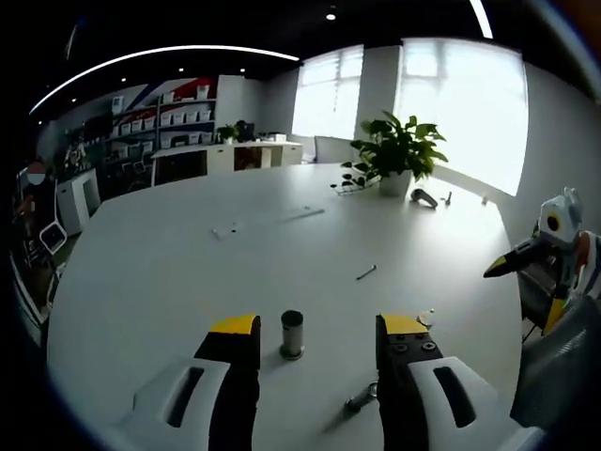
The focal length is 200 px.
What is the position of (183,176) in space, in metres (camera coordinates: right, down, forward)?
(-3.006, -1.233, 3.727)

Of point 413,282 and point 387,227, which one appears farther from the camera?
point 387,227

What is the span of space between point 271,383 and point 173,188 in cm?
78.2

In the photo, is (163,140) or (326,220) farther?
(163,140)

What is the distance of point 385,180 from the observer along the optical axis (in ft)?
2.583

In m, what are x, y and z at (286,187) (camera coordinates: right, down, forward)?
(-0.103, -0.157, 0.721)

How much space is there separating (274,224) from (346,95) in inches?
129.65

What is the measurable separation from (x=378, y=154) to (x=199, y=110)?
4.909m

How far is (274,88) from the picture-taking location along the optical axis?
4.089 metres

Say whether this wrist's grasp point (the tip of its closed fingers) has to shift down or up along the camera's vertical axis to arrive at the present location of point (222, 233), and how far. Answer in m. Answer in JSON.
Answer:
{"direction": "up", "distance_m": 0.051}

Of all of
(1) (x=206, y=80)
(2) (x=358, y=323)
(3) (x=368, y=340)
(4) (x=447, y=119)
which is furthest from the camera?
(1) (x=206, y=80)

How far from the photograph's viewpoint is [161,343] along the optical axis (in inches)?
6.04

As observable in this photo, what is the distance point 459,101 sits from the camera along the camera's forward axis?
4.914ft

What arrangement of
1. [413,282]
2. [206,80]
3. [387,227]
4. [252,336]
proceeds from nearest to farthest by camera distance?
[252,336] < [413,282] < [387,227] < [206,80]

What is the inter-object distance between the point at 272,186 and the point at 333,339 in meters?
0.607

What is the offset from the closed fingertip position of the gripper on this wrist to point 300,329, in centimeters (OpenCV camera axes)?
(-1.6, 2.7, 4.1)

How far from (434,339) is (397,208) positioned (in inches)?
20.47

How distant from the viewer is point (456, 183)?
1.847m

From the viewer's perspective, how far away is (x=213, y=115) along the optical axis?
151.37 inches

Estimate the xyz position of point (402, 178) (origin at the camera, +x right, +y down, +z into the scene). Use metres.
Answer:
(0.362, -0.211, 0.749)

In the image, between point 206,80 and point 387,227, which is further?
point 206,80

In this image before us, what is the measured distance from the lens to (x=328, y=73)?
2.876 meters

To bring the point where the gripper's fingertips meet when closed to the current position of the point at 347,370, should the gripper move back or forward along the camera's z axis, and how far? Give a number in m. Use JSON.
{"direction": "forward", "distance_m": 0.056}

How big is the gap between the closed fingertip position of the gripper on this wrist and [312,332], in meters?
0.118

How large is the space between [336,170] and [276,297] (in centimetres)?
99.5

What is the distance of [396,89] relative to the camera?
6.579ft

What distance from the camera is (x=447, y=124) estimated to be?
1739 mm
